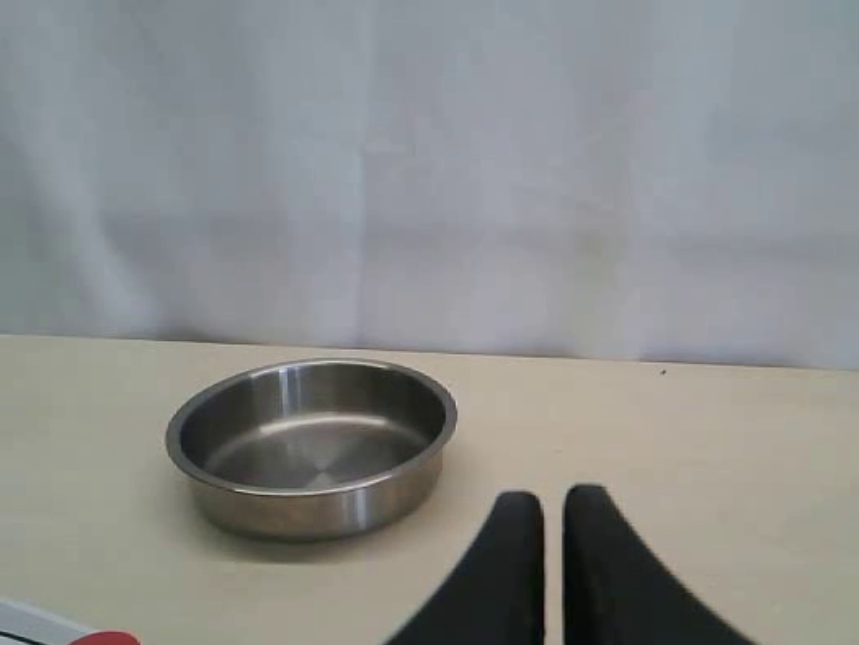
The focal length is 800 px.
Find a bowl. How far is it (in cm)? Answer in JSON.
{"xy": [311, 444], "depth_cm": 57.0}
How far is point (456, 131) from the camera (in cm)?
65.0
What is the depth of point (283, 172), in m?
0.672
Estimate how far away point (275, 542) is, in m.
0.472
